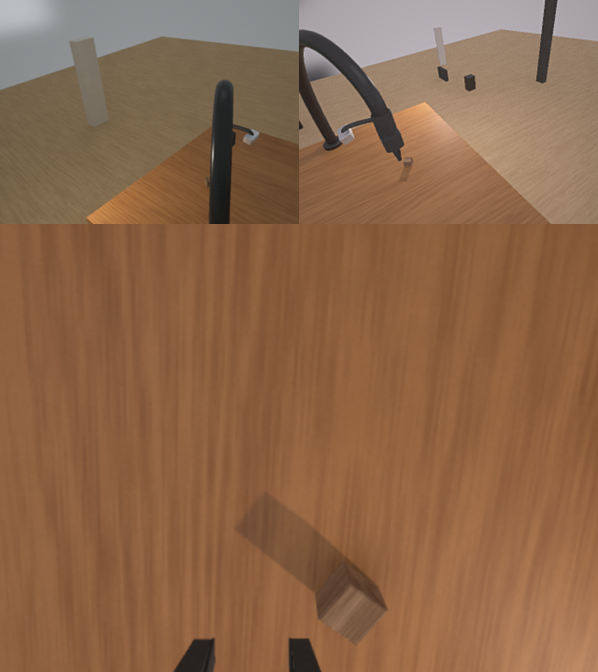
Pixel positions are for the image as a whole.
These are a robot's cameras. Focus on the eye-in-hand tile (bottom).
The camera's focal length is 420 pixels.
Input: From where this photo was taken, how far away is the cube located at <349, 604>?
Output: 0.244 meters
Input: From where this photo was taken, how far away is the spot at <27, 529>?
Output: 0.258 meters
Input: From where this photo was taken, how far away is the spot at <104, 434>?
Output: 0.248 meters
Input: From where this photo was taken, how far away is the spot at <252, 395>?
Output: 0.246 meters
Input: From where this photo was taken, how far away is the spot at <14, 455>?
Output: 0.248 meters
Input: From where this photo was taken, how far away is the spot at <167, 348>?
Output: 0.239 meters
